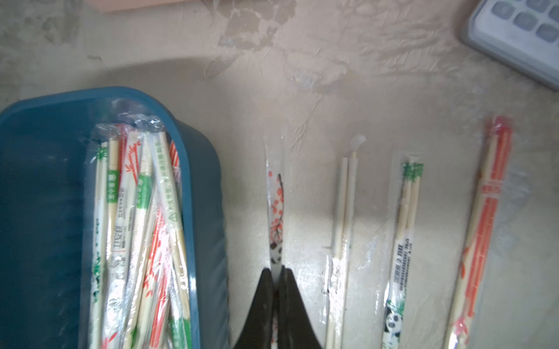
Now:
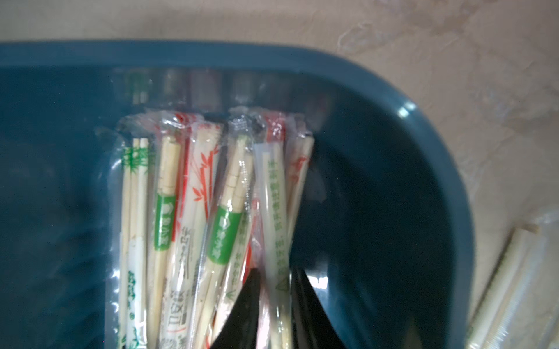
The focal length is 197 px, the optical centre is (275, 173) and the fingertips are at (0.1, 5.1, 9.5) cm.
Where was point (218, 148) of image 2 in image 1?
[139, 141]
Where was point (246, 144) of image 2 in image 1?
[146, 136]
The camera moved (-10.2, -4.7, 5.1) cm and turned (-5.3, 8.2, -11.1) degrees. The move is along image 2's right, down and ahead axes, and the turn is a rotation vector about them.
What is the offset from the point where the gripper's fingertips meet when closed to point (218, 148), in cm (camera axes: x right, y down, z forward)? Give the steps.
In image 1: (139, 141)
Lens distortion: small
With the camera's turn undone = (139, 141) rotated by (5.3, -8.2, 11.1) degrees = (100, 84)
Parallax in x = 100 - 218 = -118 px
Pixels from centre = 100 - 275 = -175 px
Depth = (focal length * move right - pixels from centre * move ahead) / parallax = (197 * (-10.2) - (-175) * 5.1) / (-118) = (-2009.4 - (-892.5)) / (-118) = -1116.9 / (-118) = 9.5 cm
Right of the camera = (x - centre x) * depth / focal length = (218 - 275) * 9.5 / 197 = -2.7 cm
Down from the camera = (y - centre y) * depth / focal length = (148 - 173) * 9.5 / 197 = -1.2 cm
From the fingertips = (right, down, depth) - fingertips = (-2.7, -1.2, 9.5) - (0.1, 5.1, 9.5) = (-2.8, -6.3, 0.0) cm
If I closed now, would that point be between the fingertips? no
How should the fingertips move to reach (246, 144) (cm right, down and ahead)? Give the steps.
In image 1: (146, 136)
Lens distortion: small
With the camera's turn undone = (146, 136) rotated by (5.3, -8.2, 11.1) degrees = (110, 80)
Parallax in x = 110 - 246 = -136 px
Pixels from centre = 110 - 275 = -165 px
Depth = (focal length * move right - pixels from centre * move ahead) / parallax = (197 * (-10.2) - (-165) * 5.1) / (-136) = (-2009.4 - (-841.5)) / (-136) = -1167.9 / (-136) = 8.6 cm
Right of the camera = (x - centre x) * depth / focal length = (246 - 275) * 8.6 / 197 = -1.3 cm
Down from the camera = (y - centre y) * depth / focal length = (144 - 173) * 8.6 / 197 = -1.3 cm
From the fingertips = (right, down, depth) - fingertips = (-1.3, -1.3, 8.6) - (0.1, 5.1, 9.5) = (-1.4, -6.4, -0.9) cm
If I closed now, would that point be between the fingertips? no
